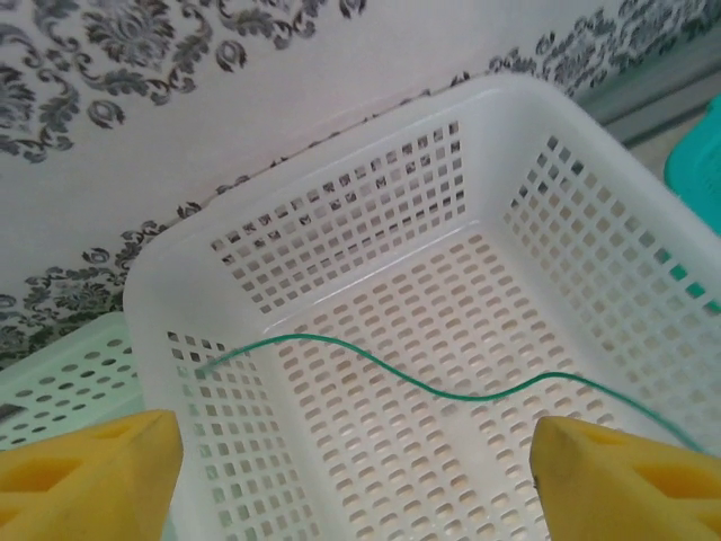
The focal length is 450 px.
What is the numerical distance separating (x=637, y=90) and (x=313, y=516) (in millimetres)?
392

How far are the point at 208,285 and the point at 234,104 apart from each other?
108 mm

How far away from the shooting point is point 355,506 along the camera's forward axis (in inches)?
10.51

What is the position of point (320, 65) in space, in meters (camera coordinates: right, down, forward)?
(-0.016, -0.102, 0.215)

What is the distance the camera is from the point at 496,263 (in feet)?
1.02

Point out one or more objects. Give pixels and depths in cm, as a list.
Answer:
- white basket [586,215]: 24.6 cm

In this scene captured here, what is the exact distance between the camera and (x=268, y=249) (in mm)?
273

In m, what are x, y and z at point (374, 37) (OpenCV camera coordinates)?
(0.011, -0.115, 0.215)

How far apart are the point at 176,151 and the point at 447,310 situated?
19.4 centimetres

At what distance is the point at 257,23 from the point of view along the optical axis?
18.5 centimetres

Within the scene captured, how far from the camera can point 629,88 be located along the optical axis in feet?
1.13

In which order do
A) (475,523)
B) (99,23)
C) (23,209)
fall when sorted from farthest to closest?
(475,523), (23,209), (99,23)

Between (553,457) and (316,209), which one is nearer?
(553,457)

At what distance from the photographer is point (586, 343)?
10.92 inches

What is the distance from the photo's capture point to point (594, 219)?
241 millimetres

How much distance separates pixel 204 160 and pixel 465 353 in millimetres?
197

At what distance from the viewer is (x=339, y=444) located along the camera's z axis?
0.28 meters

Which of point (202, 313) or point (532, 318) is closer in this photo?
point (202, 313)
